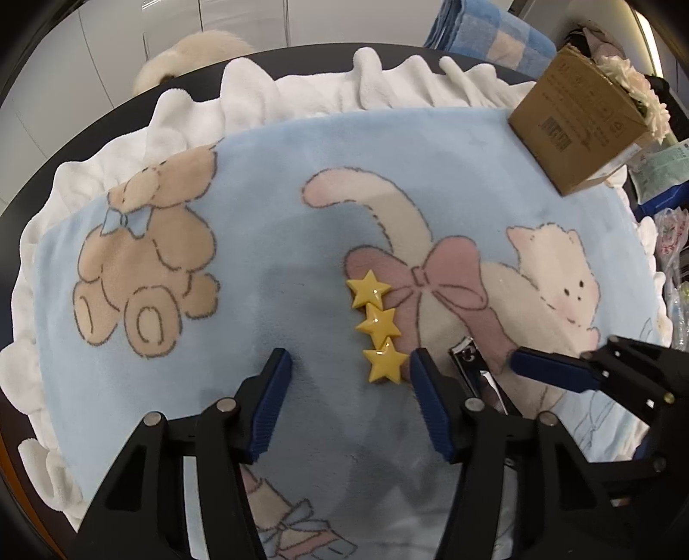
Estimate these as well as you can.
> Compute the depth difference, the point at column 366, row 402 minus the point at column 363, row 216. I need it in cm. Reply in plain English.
Looks like -2.6 cm.
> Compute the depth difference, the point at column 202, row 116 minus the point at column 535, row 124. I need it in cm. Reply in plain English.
Looks like -2.9 cm.
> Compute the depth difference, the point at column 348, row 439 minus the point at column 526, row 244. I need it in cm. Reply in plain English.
Looks like -4.9 cm.
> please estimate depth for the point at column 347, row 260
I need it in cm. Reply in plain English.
Depth: 12.6 cm.
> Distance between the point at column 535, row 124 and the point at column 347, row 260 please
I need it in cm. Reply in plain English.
Estimated: 22.6 cm.
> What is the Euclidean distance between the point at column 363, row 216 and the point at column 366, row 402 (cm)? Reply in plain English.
approx 9.1 cm
